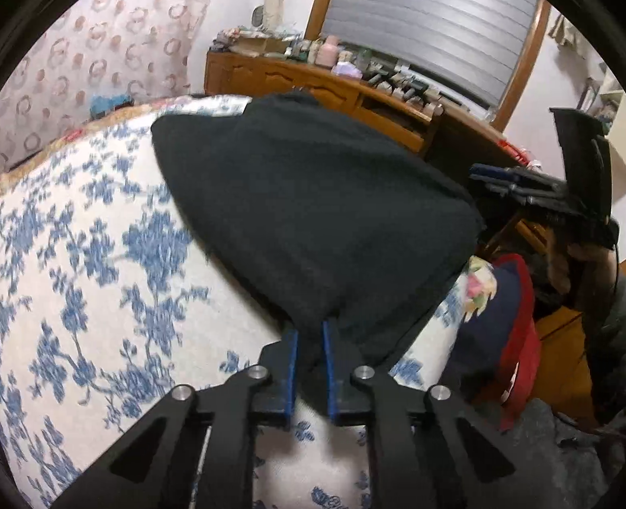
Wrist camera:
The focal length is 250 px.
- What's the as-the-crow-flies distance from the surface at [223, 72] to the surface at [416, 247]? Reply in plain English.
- They're about 209.9 cm apart.
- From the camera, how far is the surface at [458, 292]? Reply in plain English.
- About 18.7 cm from the camera.
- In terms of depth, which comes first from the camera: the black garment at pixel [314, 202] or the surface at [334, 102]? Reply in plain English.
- the black garment at pixel [314, 202]
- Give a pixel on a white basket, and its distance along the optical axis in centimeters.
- I can't answer that: there isn't a white basket in the photo.
